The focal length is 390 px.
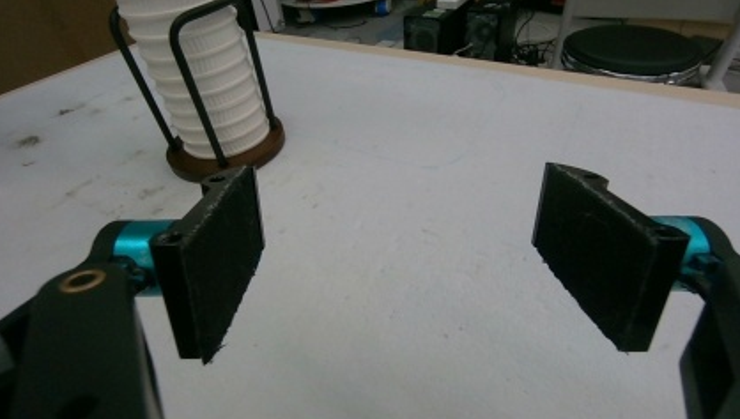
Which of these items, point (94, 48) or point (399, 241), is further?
point (94, 48)

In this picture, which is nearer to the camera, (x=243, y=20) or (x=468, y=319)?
(x=468, y=319)

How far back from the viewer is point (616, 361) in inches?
7.26

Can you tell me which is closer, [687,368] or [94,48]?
[687,368]

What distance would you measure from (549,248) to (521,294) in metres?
0.12

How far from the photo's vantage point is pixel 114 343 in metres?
0.05

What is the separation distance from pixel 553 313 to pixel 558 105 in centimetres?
23.9

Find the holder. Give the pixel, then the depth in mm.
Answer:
(229,156), 324 mm

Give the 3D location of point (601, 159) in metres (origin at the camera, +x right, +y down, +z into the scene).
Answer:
(0.180, -0.039, 0.300)

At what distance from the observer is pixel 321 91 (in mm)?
436

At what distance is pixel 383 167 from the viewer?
1.043ft

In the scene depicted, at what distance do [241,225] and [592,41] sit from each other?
1.20 meters

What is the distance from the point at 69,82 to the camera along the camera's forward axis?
535 mm

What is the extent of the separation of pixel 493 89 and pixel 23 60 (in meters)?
1.97

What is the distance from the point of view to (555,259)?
0.10 metres

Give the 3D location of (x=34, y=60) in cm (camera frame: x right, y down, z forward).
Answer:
(-138.4, -61.4, 156.8)

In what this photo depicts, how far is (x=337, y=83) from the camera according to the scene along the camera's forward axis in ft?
1.47

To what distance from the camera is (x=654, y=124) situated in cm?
33.0
